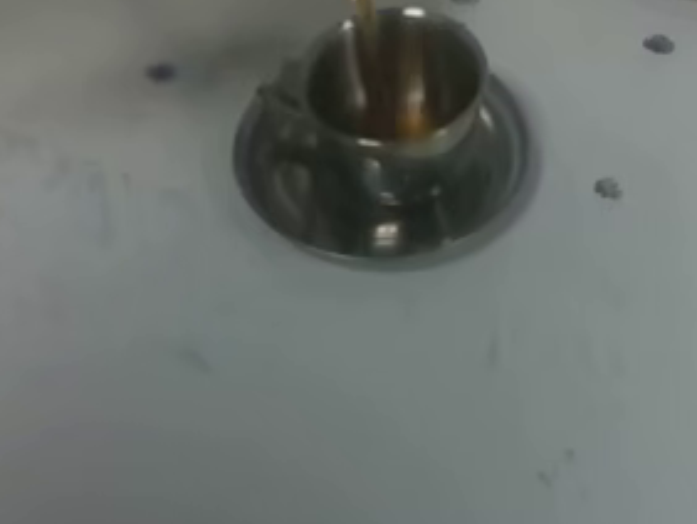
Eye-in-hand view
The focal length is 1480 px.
camera range to the spot at pixel x=250, y=364 ... 433 mm
measured depth of the spot at pixel x=87, y=376 ... 434 mm
the spot at pixel x=38, y=498 camera depth ... 408 mm
depth to the spot at pixel x=40, y=218 ... 474 mm
the spot at pixel x=85, y=391 distance from lens ... 431 mm
viewer distance to the spot at pixel x=574, y=194 ... 469 mm
